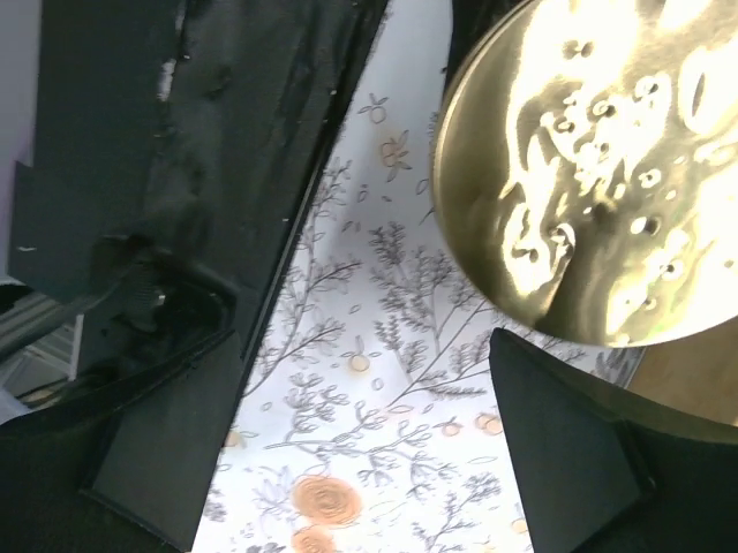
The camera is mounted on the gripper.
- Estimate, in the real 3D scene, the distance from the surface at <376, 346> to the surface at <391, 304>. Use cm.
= 2.2
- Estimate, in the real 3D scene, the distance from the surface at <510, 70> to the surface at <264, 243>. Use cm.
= 13.2
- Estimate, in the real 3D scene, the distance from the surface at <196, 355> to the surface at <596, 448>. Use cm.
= 9.2
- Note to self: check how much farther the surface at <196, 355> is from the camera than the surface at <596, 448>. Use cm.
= 3.6
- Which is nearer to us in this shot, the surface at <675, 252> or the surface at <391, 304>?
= surface at <675, 252>
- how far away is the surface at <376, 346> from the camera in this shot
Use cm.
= 20.4
